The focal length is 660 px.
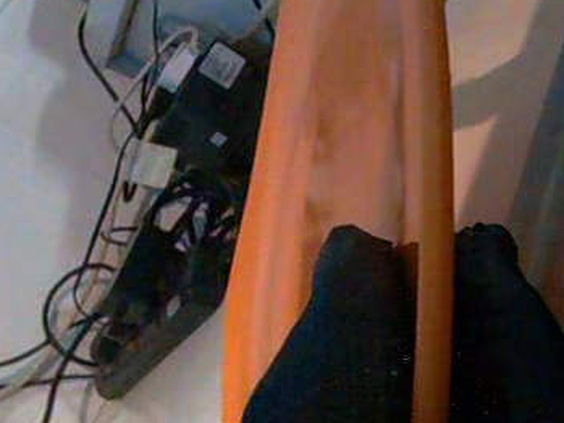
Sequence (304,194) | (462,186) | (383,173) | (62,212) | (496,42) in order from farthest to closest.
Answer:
1. (62,212)
2. (496,42)
3. (462,186)
4. (304,194)
5. (383,173)

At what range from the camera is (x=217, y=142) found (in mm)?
635

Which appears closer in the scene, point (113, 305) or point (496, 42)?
point (496, 42)

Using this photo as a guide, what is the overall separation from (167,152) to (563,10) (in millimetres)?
486

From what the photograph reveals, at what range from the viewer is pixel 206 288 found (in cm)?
50.4

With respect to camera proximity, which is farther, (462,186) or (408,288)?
(462,186)

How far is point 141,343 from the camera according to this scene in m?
0.570

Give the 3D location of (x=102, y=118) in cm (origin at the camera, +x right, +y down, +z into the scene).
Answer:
(-21.5, -11.4, 81.3)

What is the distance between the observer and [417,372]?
65mm

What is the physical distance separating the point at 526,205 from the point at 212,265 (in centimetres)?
35.6

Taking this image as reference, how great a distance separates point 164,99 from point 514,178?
0.515m

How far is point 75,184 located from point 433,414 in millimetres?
770

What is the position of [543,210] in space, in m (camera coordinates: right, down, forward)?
(0.075, 0.000, 0.176)

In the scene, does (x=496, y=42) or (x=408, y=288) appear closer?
(x=408, y=288)

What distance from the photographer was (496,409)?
6.0cm

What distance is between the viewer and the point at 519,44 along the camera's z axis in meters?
0.257

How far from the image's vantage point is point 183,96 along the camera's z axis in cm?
62.5

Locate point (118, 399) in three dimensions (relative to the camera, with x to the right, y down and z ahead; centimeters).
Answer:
(-16.1, 18.8, 67.2)

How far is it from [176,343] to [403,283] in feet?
1.630

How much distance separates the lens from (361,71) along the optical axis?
0.167 m

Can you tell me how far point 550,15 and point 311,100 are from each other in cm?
12.2

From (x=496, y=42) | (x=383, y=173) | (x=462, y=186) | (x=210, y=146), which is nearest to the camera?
(x=383, y=173)

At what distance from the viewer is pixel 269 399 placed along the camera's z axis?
0.065m
